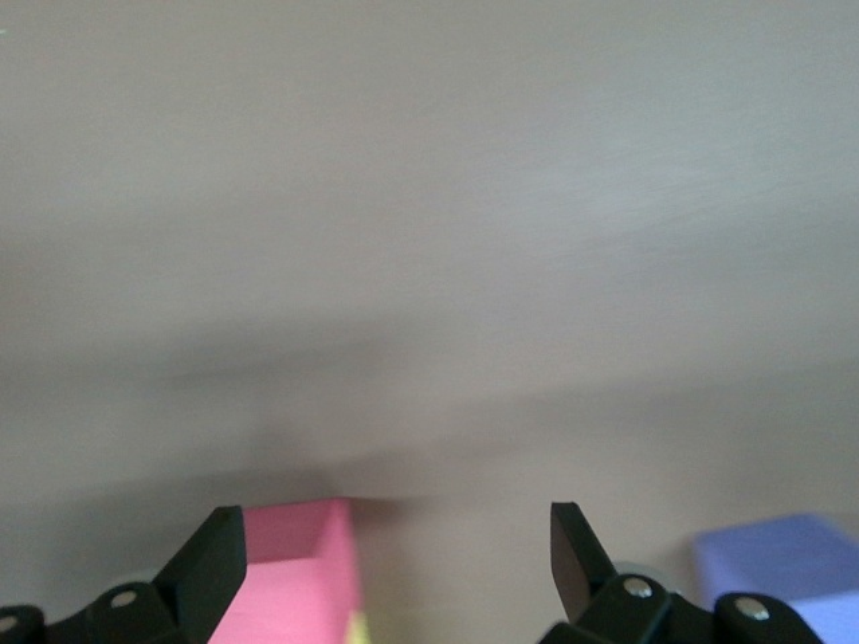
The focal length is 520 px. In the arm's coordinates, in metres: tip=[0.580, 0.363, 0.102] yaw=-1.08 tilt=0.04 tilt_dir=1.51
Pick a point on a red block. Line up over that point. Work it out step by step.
Red block: at (289, 570)
Spot straight below the gripper: (417, 422)
Gap right in the image ≈ -0.050 m
Gap up in the image ≈ -0.046 m
Image right, in the arm's axes = (cos(yaw), sin(yaw)) = (cos(-1.08), sin(-1.08)) = (0.471, -0.882)
Image up, in the arm's axes = (-sin(yaw), cos(yaw)) = (0.882, 0.471)
Move = gap right * image right + gap up * image up = -0.050 * (0.471, -0.882) + (-0.046) * (0.882, 0.471) = (-0.064, 0.022) m
Target = tip + move = (0.580, 0.363) + (-0.064, 0.022) = (0.516, 0.385) m
Distance to move = sqrt((-0.064)^2 + 0.022^2) = 0.068 m
Lined up to begin with (within 0.02 m)? 0.068 >= 0.02, so no
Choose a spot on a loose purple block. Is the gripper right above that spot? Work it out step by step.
Loose purple block: at (779, 570)
Spot straight below the gripper: (417, 422)
Gap right in the image ≈ 0.164 m
Gap up in the image ≈ -0.060 m
Image right, in the arm's axes = (cos(yaw), sin(yaw)) = (cos(-1.08), sin(-1.08)) = (0.471, -0.882)
Image up, in the arm's axes = (-sin(yaw), cos(yaw)) = (0.882, 0.471)
Move = gap right * image right + gap up * image up = 0.164 * (0.471, -0.882) + (-0.060) * (0.882, 0.471) = (0.024, -0.173) m
Target = tip + move = (0.580, 0.363) + (0.024, -0.173) = (0.604, 0.190) m
Distance to move = sqrt(0.024^2 + (-0.173)^2) = 0.175 m
Lined up (within 0.02 m)? 0.175 >= 0.02, so no
